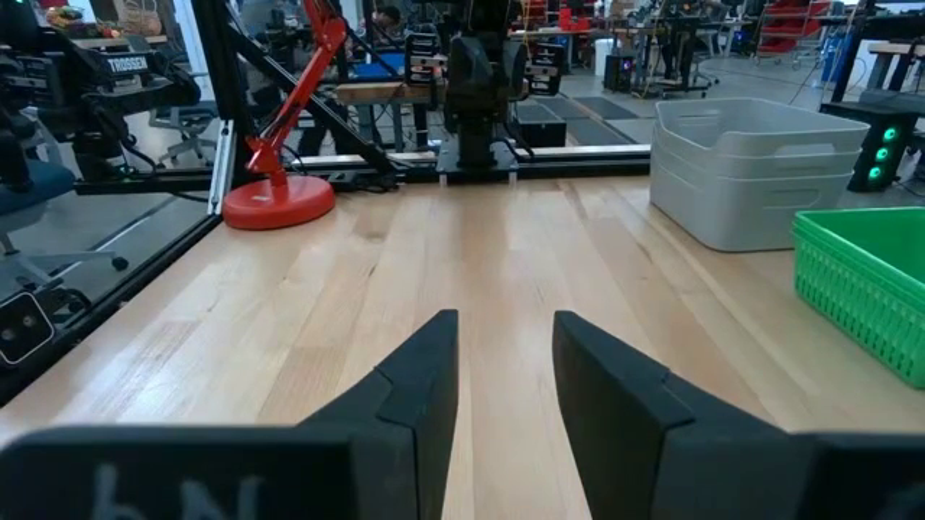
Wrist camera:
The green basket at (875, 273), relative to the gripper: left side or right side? Right
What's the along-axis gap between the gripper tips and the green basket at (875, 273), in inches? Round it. ~8 in
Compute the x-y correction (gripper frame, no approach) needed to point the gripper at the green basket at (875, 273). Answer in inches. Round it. Right: 11 in; down: 3 in
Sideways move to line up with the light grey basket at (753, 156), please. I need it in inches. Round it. Right: 10 in
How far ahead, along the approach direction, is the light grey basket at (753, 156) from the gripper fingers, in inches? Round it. ~14 in
